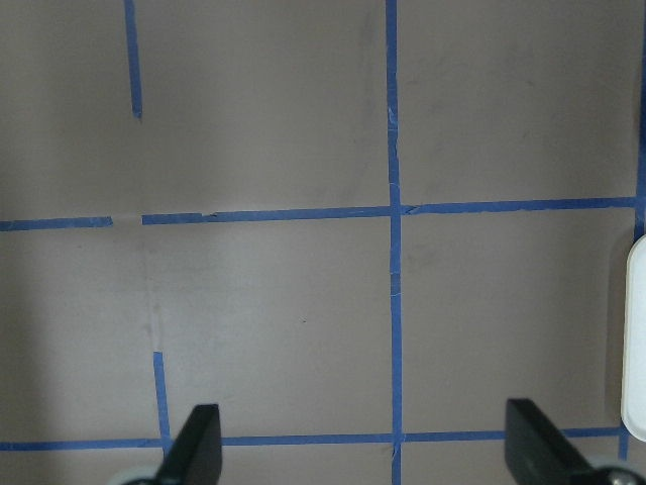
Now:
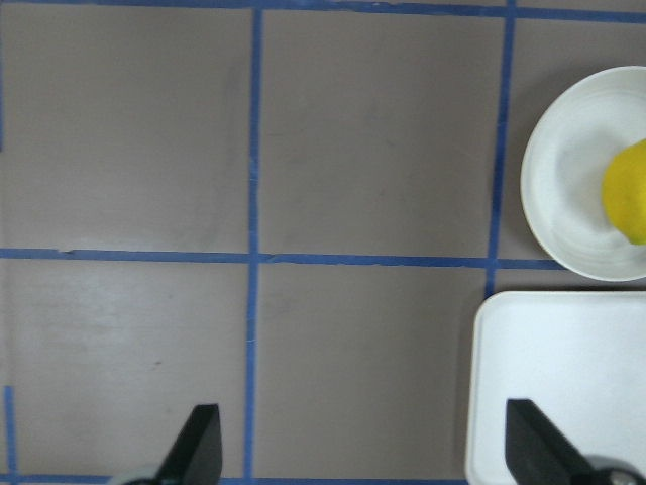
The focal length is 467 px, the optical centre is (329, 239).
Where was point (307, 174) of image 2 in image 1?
[448, 121]
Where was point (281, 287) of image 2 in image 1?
[424, 238]
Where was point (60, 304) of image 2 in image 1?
[206, 268]
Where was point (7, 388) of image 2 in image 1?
[158, 354]
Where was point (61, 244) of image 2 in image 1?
[204, 207]
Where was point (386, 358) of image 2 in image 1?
[533, 306]
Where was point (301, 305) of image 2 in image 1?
[444, 256]
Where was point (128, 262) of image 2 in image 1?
[271, 222]
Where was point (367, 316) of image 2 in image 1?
[513, 264]
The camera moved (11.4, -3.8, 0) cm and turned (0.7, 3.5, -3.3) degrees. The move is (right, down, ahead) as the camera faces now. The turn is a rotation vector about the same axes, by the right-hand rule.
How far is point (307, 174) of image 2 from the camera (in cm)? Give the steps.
Match in image 1: (448, 121)
Lens distortion: small
Without the rotation = (448, 121) rotated by (-0.7, -3.5, 3.3) degrees = (424, 135)
Parallax in x = 424 - 307 = 117 px
Pixels from centre = 424 - 329 = 95 px
Depth = (focal length * move right - pixels from centre * move ahead) / parallax = (467 * 11.4 - 95 * 0) / 117 = (5323.8 - 0) / 117 = 5323.8 / 117 = 45.5 cm
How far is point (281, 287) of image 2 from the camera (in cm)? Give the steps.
Match in image 1: (424, 238)
Lens distortion: small
Without the rotation = (424, 238) rotated by (-0.7, -3.5, 3.3) degrees = (394, 248)
Parallax in x = 394 - 281 = 113 px
Pixels from centre = 394 - 329 = 65 px
Depth = (focal length * move right - pixels from centre * move ahead) / parallax = (467 * 11.4 - 65 * 0) / 113 = (5323.8 - 0) / 113 = 5323.8 / 113 = 47.1 cm
